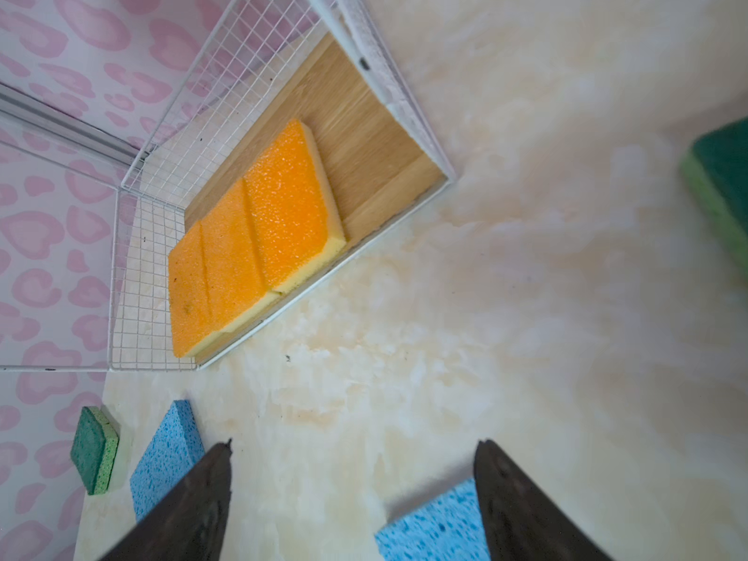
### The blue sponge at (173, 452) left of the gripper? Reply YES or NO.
YES.

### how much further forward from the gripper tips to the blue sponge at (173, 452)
Approximately 146 mm.

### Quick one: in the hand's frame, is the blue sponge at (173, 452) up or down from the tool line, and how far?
192 mm down.

